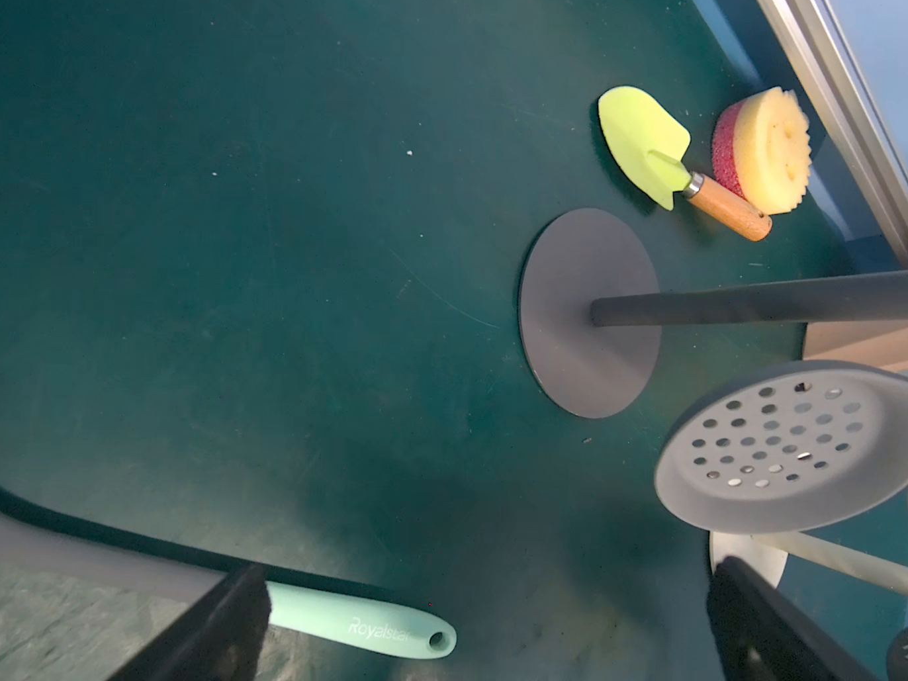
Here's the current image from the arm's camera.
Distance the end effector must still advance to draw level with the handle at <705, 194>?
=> Around 29.6 centimeters
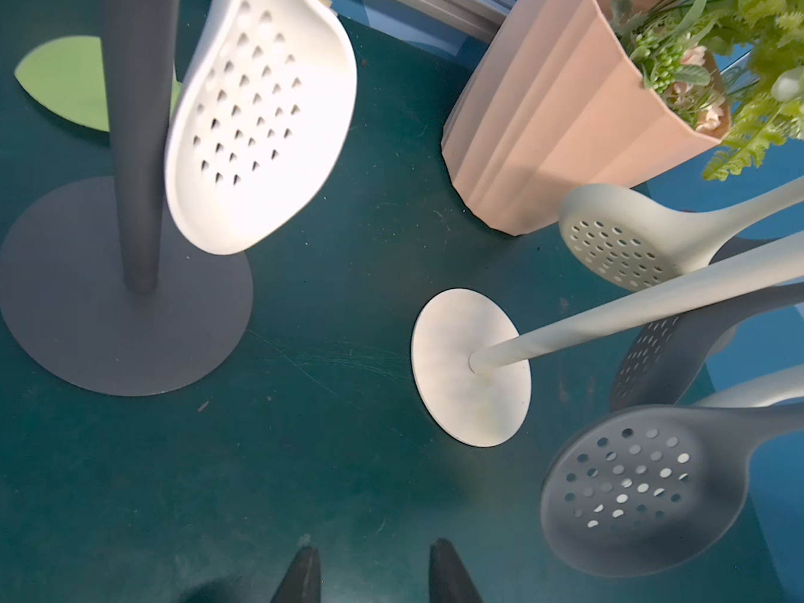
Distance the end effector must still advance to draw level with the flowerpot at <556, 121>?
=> Around 27.4 centimeters
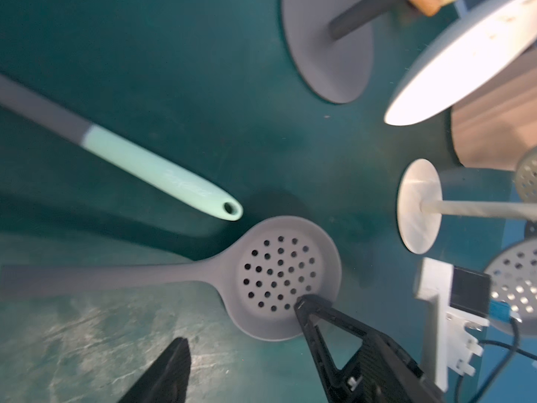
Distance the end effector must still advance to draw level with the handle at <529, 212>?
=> Around 19.2 centimeters
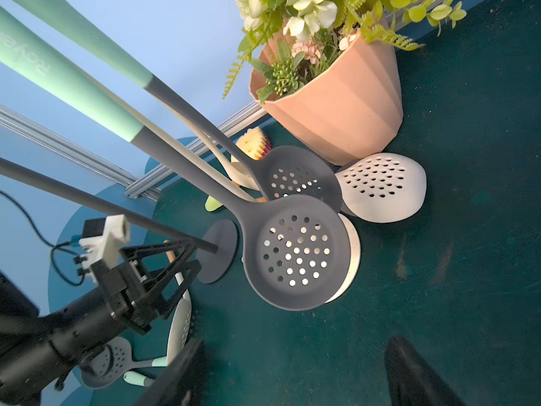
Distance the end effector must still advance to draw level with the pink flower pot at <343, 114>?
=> Around 27.4 centimeters
